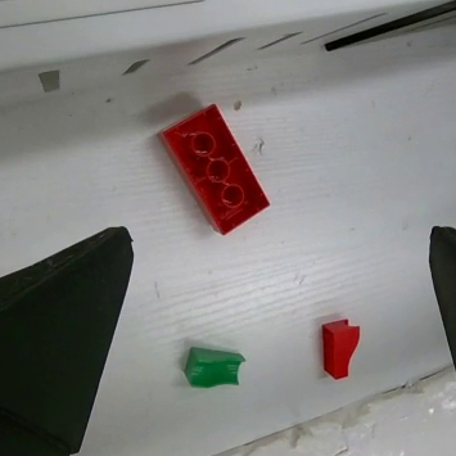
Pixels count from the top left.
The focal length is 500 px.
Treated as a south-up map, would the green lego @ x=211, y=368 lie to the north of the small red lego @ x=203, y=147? yes
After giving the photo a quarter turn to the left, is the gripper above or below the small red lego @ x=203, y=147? above
